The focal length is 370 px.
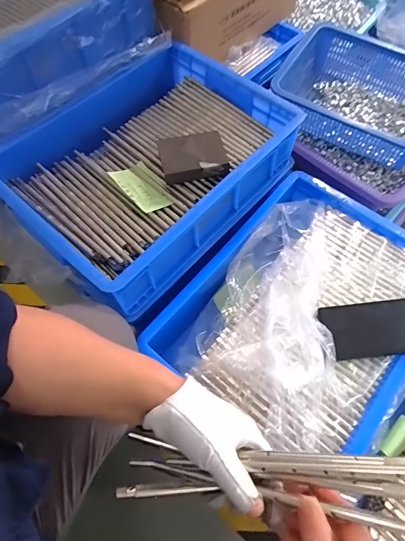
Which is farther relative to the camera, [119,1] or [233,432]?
[119,1]

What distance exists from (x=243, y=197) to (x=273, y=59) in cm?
40.2

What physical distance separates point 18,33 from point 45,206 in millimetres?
225

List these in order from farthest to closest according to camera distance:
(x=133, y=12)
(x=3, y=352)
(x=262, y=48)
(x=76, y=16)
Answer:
(x=262, y=48), (x=133, y=12), (x=76, y=16), (x=3, y=352)

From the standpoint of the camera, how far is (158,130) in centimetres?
59.5

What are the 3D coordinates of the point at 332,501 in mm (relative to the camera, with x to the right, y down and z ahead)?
(101, 177, 299)

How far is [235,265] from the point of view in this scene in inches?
23.08

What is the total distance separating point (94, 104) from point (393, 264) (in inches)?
21.20

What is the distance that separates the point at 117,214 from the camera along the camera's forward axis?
521 mm

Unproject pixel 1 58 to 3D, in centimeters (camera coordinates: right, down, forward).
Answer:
(-25.4, -26.8, 45.9)

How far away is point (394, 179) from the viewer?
0.692 metres

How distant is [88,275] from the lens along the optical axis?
0.447m

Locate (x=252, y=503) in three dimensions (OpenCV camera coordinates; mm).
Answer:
(39, 175, 295)

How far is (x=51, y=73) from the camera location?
52.4 centimetres

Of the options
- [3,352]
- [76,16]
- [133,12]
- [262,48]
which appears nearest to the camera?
[3,352]

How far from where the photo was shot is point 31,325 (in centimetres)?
33.5

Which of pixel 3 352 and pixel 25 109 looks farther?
pixel 25 109

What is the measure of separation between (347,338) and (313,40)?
1.836 feet

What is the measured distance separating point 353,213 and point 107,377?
48.3 cm

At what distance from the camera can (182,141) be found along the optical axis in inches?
21.78

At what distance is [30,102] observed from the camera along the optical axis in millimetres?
524

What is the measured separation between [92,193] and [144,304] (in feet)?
0.578
